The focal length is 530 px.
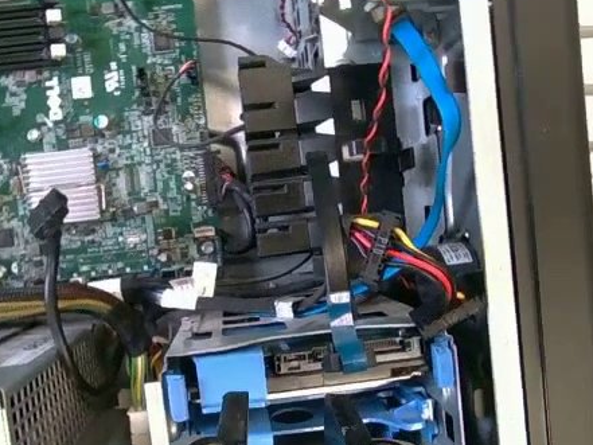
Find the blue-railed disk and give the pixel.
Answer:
(283, 356)

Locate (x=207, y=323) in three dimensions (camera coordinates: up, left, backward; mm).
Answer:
(-51, 45, -263)

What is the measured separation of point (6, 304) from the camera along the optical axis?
9.58 inches

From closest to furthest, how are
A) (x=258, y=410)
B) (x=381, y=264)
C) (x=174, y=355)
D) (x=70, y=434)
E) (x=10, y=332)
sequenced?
(x=381, y=264) → (x=174, y=355) → (x=258, y=410) → (x=70, y=434) → (x=10, y=332)

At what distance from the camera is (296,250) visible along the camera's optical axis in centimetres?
26.8

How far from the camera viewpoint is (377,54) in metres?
0.27

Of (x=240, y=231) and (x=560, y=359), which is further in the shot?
(x=240, y=231)

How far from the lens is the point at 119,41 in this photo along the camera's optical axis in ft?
1.09

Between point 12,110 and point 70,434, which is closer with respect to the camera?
point 70,434

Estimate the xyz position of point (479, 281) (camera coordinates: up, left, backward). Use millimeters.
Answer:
(-23, -70, -208)

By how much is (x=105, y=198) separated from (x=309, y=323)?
169 mm

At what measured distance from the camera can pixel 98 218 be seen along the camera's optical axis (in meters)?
0.32

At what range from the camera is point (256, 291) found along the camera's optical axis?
0.31m

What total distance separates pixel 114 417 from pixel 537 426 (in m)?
0.21

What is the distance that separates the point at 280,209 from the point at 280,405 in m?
0.10

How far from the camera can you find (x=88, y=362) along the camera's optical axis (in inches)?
11.27

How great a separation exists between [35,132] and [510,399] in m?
0.30

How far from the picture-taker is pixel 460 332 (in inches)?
8.66
